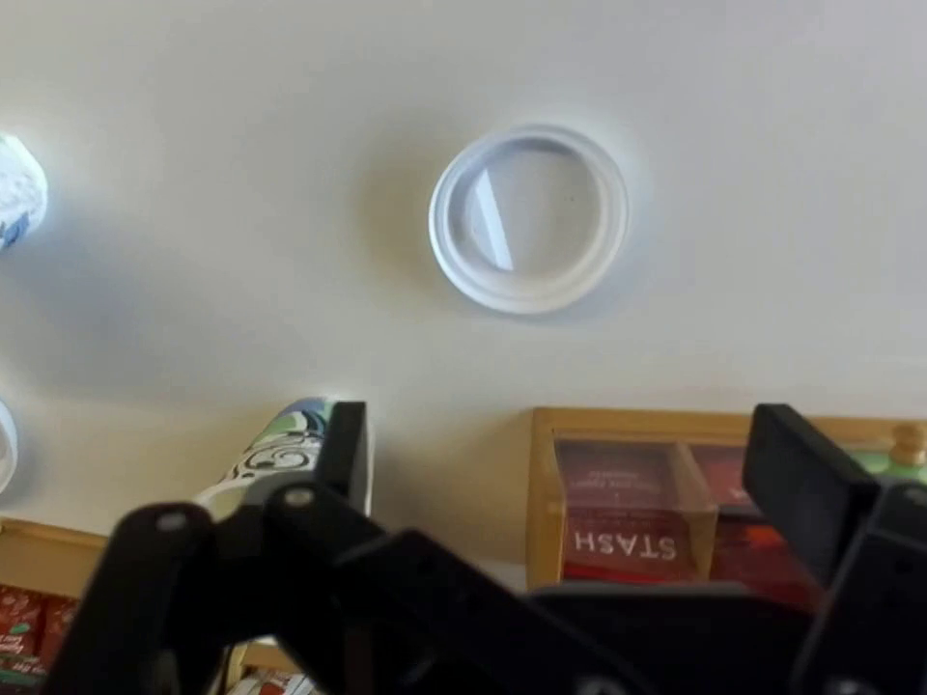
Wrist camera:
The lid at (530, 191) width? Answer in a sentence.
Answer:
From the image, the width of the lid at (530, 191) is estimated at 0.096 meters.
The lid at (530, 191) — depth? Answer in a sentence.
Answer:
The lid at (530, 191) lies at roughly 0.350 meters from the camera.
